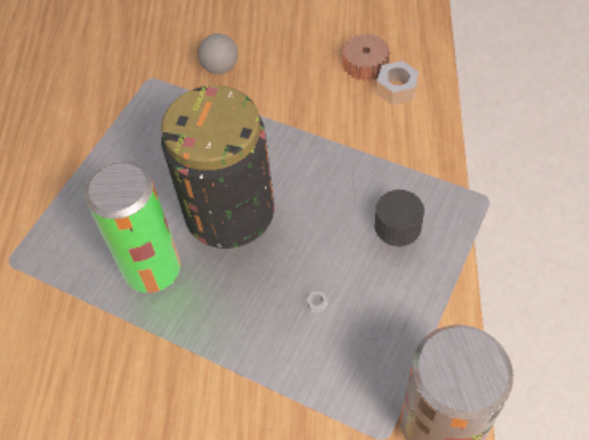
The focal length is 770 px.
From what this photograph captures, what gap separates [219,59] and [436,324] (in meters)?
0.351

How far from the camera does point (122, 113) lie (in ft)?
2.636

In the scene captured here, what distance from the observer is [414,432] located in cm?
57.0

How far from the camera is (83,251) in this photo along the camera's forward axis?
28.19 inches

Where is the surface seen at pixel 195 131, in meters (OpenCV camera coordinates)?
(-0.079, -0.071, 0.610)

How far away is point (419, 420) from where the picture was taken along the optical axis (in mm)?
542

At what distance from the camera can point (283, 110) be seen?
0.796m

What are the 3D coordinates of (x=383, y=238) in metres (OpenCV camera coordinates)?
(0.081, 0.017, 0.701)

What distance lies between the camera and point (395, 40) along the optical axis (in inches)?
33.12

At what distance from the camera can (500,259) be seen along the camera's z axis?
1.650 meters

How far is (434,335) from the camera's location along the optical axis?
1.722ft

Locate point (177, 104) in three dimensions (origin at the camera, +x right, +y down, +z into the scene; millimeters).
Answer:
(-96, -95, 626)

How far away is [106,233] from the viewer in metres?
0.605
